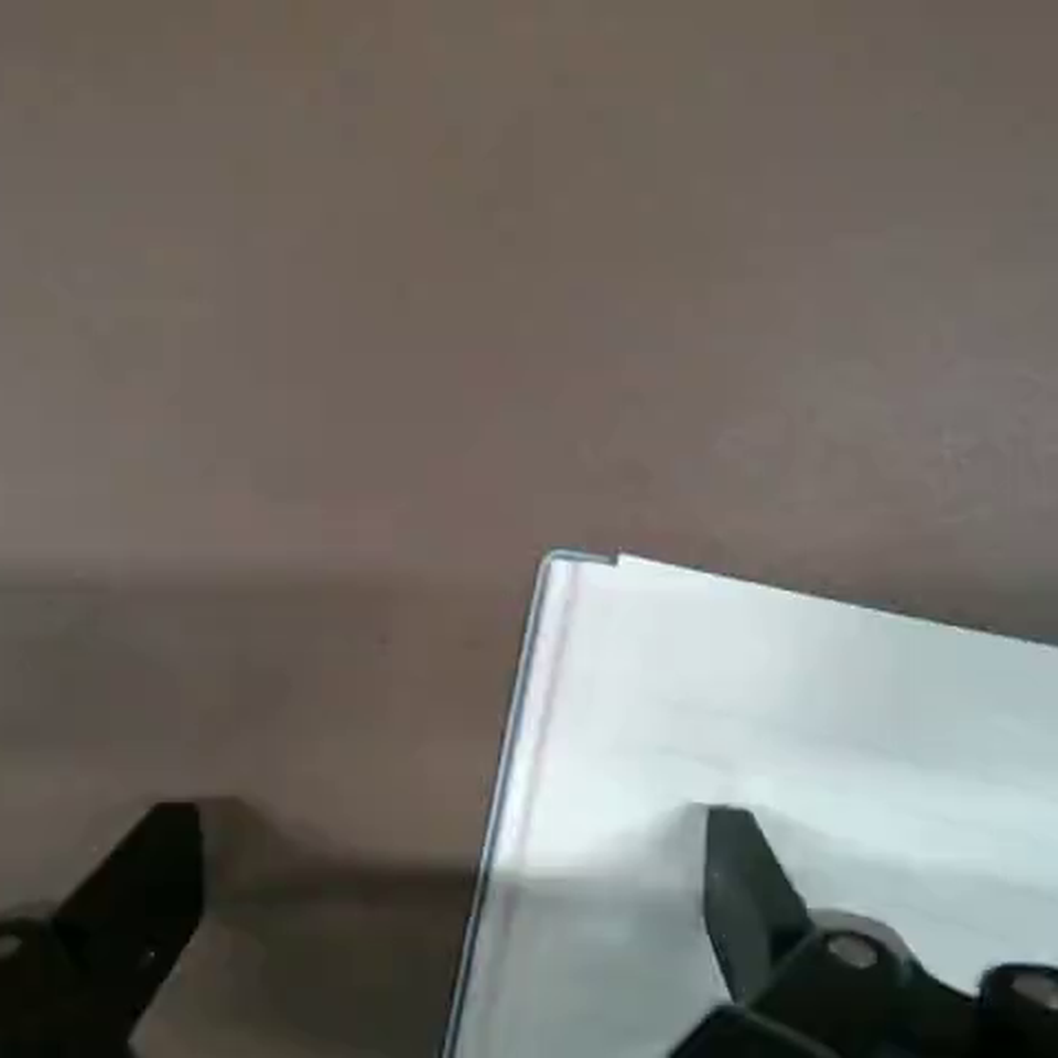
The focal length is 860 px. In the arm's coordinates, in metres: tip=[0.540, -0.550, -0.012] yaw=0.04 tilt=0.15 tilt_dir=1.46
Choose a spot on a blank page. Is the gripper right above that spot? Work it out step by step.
Blank page: pixel (990, 794)
Spot straight below the gripper: (456, 818)
Gap right in the picture ≈ 0.088 m
Gap up in the picture ≈ 0.007 m
Picture right, in the arm's axes = (cos(yaw), sin(yaw)) = (cos(0.04), sin(0.04)) = (0.999, 0.040)
Picture up, in the arm's axes = (-sin(yaw), cos(yaw)) = (-0.040, 0.999)
Move = gap right · picture right + gap up · picture up = 0.088 · (0.999, 0.040) + 0.007 · (-0.040, 0.999) = (0.088, 0.011) m
Goal = tip + move = (0.540, -0.550) + (0.088, 0.011) = (0.628, -0.539) m
Distance to move = √(0.088² + 0.011²) = 0.089 m
Lined up (within 0.02 m)? 0.089 ≥ 0.02, so no
